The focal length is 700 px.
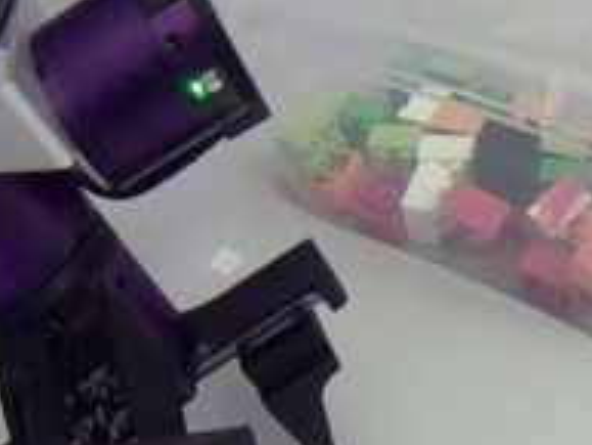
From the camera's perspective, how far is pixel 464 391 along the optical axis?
0.328 metres

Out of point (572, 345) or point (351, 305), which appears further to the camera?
point (351, 305)

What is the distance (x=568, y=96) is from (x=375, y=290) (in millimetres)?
206

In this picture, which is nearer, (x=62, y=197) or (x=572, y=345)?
(x=62, y=197)

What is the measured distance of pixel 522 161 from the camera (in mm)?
252

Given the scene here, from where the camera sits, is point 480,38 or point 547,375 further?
point 480,38

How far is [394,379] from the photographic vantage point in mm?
344

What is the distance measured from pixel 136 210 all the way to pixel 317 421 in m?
0.261

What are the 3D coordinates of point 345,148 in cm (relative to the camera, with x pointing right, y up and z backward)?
(2.3, 3.6, -33.8)

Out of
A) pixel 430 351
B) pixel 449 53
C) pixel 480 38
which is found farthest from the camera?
pixel 480 38

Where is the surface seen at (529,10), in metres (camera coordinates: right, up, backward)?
(0.132, 0.128, -0.383)

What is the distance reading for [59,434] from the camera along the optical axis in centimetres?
21.1

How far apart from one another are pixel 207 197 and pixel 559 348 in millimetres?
253

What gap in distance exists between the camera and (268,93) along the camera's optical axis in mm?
343

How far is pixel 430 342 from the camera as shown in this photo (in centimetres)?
35.2

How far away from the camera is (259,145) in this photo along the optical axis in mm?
491

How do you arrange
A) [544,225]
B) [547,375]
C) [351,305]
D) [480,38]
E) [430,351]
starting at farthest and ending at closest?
[480,38] → [351,305] → [430,351] → [547,375] → [544,225]

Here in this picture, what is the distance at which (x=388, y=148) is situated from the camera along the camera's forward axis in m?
0.312

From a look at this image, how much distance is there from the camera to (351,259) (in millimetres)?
402

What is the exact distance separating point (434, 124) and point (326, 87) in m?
0.056

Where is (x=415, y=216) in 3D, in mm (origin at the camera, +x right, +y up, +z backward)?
(60, 3, -350)

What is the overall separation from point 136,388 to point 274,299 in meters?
0.068

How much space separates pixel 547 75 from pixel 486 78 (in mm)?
22
